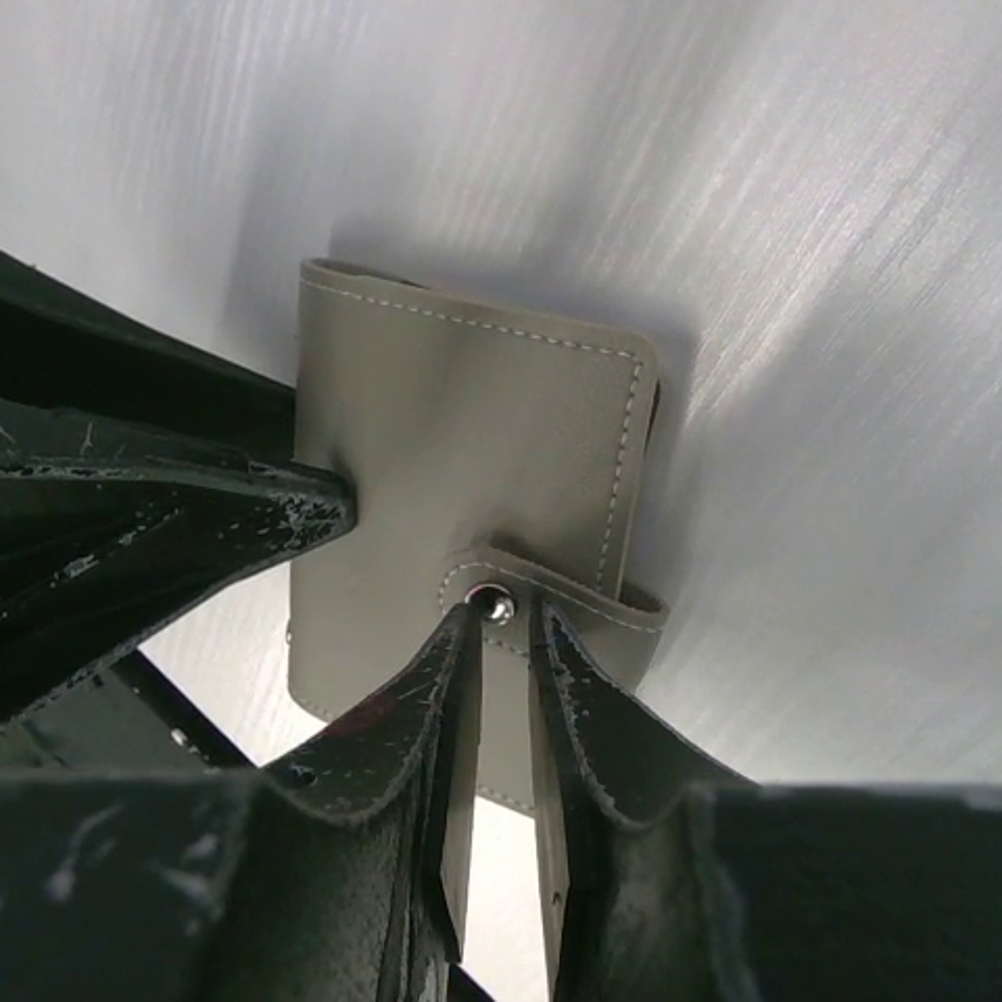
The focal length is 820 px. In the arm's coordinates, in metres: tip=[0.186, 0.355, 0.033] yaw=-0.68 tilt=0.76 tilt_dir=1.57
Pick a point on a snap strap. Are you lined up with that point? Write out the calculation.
Snap strap: at (585, 602)
Spot straight below the gripper: (519, 608)
Error right in the image ≈ 0.012 m
Error up in the image ≈ 0.003 m
Image right, in the arm's axes = (cos(yaw), sin(yaw)) = (cos(-0.68), sin(-0.68)) = (0.778, -0.629)
Image up, in the arm's axes = (-sin(yaw), cos(yaw)) = (0.629, 0.778)
Move = error right * image right + error up * image up = 0.012 * (0.778, -0.629) + 0.003 * (0.629, 0.778) = (0.011, -0.005) m
New position = tip + move = (0.186, 0.355) + (0.011, -0.005) = (0.197, 0.350) m
Distance to move = sqrt(0.011^2 + (-0.005)^2) = 0.012 m
Lined up (within 0.02 m)? 0.012 < 0.02, so yes
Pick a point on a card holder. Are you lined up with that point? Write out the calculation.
Card holder: at (464, 439)
Spot straight below the gripper: (519, 608)
Error right in the image ≈ -0.013 m
Error up in the image ≈ 0.031 m
Image right, in the arm's axes = (cos(yaw), sin(yaw)) = (cos(-0.68), sin(-0.68)) = (0.778, -0.629)
Image up, in the arm's axes = (-sin(yaw), cos(yaw)) = (0.629, 0.778)
Move = error right * image right + error up * image up = -0.013 * (0.778, -0.629) + 0.031 * (0.629, 0.778) = (0.009, 0.032) m
New position = tip + move = (0.186, 0.355) + (0.009, 0.032) = (0.195, 0.387) m
Distance to move = sqrt(0.009^2 + 0.032^2) = 0.033 m
Lined up (within 0.02 m)? 0.033 >= 0.02, so no
